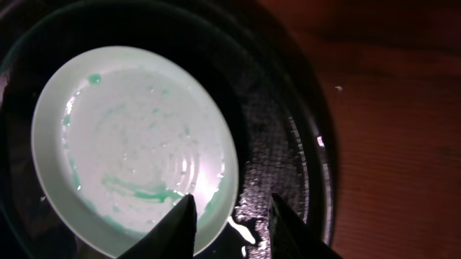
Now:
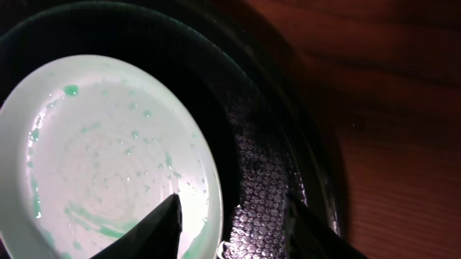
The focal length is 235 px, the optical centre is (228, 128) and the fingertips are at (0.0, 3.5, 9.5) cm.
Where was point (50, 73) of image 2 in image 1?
[76, 65]
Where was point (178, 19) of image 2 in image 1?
[183, 7]
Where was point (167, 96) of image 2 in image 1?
[181, 75]
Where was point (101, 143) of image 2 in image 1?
[127, 121]
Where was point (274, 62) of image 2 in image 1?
[270, 41]
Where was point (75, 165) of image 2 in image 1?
[107, 142]
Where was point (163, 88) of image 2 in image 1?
[178, 68]
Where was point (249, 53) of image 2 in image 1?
[250, 35]
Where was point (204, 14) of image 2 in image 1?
[207, 3]
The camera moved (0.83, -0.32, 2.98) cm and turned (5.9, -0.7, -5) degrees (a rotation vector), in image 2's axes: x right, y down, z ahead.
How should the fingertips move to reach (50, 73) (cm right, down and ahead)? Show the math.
In image 1: (76, 65)
Lens distortion: small
Without the rotation = (76, 65) rotated by (-5.9, 0.7, 5) degrees = (88, 78)
Parallax in x = 88 - 50 = 38 px
Pixels from centre = 88 - 228 = -140 px
Depth = (focal length × move right - pixels from centre × move ahead) / parallax = (235 × 0.83 - (-140) × 2.98) / 38 = (195.05 - (-417.2)) / 38 = 612.25 / 38 = 16.1 cm
Right of the camera ≈ -12.4 cm
Down from the camera ≈ -3.9 cm
Offset = (right, down, depth) - fingertips = (-12.4, -3.9, 16.1) - (0.0, 3.5, 9.5) = (-12.4, -7.4, 6.6) cm
Would closing now pinch that exact spot? no
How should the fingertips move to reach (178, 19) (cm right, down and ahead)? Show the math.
In image 1: (183, 7)
Lens distortion: small
Without the rotation = (183, 7) rotated by (-5.9, 0.7, 5) degrees = (197, 33)
Parallax in x = 197 - 178 = 19 px
Pixels from centre = 197 - 228 = -31 px
Depth = (focal length × move right - pixels from centre × move ahead) / parallax = (235 × 0.83 - (-31) × 2.98) / 19 = (195.05 - (-92.38)) / 19 = 287.43 / 19 = 15.1 cm
Right of the camera = (x - centre x) × depth / focal length = (178 - 228) × 15.1 / 235 = -3.2 cm
Down from the camera = (y - centre y) × depth / focal length = (19 - 128) × 15.1 / 235 = -7.0 cm
Offset = (right, down, depth) - fingertips = (-3.2, -7.0, 15.1) - (0.0, 3.5, 9.5) = (-3.2, -10.5, 5.6) cm
Would closing now pinch that exact spot? no
